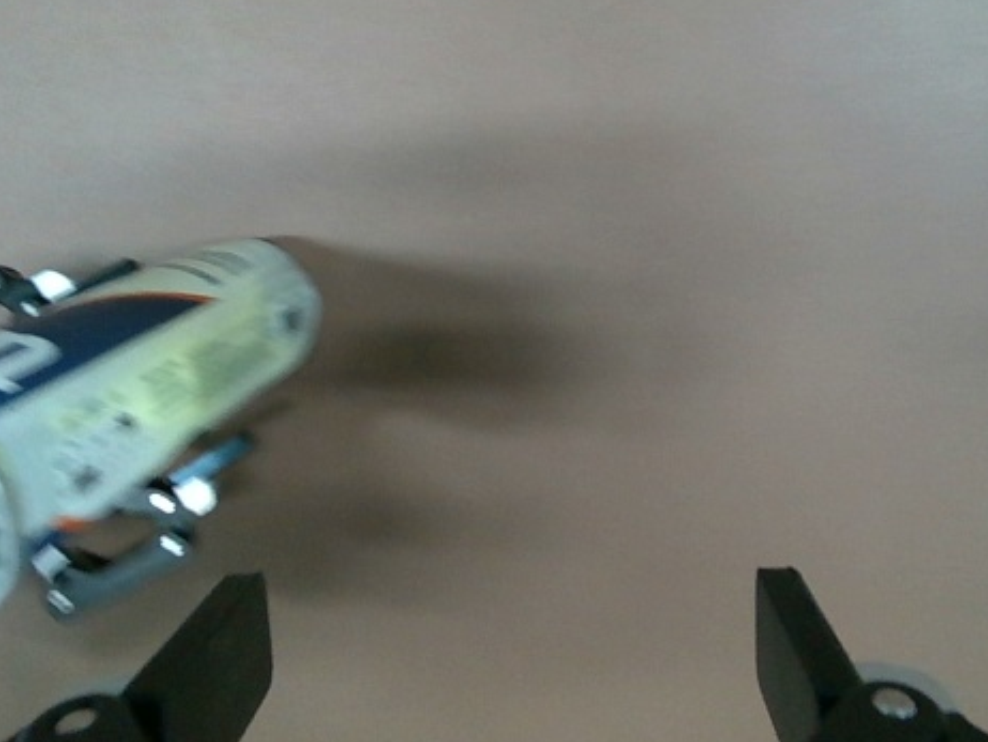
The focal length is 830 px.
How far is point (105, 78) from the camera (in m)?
0.42
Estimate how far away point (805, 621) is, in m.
0.13
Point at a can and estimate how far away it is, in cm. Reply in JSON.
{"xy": [22, 428], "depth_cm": 24.1}
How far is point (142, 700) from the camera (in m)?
0.11
